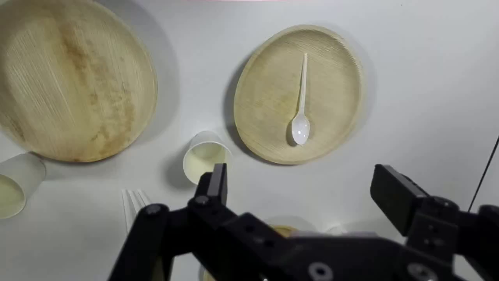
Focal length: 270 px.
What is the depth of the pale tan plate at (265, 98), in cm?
49.1
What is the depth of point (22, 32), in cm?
38.1
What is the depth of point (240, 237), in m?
0.086
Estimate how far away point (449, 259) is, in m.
0.077
